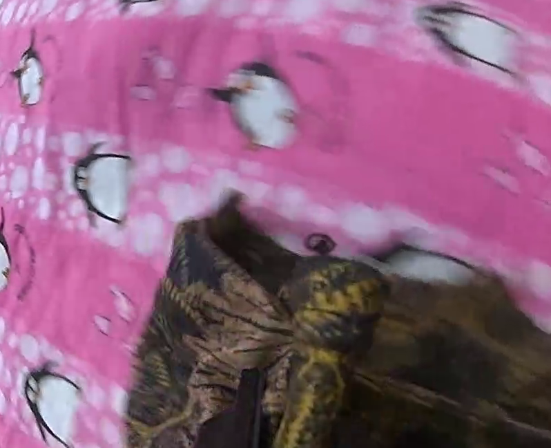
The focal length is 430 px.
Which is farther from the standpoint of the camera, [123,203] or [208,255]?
[123,203]

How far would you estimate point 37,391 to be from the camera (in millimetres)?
218

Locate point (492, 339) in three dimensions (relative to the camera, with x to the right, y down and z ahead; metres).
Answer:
(0.082, 0.041, 0.140)

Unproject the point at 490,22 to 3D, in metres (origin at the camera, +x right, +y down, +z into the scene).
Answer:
(0.108, -0.106, 0.180)

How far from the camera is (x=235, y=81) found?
0.648 feet

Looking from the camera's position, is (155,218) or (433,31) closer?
(433,31)

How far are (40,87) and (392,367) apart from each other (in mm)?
261

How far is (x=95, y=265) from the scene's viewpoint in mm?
228

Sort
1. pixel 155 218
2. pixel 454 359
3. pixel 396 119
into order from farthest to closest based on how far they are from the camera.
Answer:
pixel 155 218 → pixel 396 119 → pixel 454 359

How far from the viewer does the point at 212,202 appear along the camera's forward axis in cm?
20.2

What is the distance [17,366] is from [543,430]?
291 mm

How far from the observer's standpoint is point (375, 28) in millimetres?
182

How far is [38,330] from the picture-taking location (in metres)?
0.230

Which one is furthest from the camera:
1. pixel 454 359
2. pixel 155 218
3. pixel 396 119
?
pixel 155 218

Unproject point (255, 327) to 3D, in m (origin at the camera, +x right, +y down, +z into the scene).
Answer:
(-0.006, 0.031, 0.127)

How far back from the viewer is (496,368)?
13.6 centimetres

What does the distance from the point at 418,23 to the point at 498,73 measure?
0.146ft

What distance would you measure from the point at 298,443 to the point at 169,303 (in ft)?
0.263

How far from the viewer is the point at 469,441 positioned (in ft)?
0.419

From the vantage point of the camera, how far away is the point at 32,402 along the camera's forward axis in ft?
0.710

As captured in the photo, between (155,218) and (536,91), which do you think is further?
(155,218)

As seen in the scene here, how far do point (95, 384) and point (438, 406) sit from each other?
17.6cm

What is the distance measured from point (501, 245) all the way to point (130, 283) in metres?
0.181
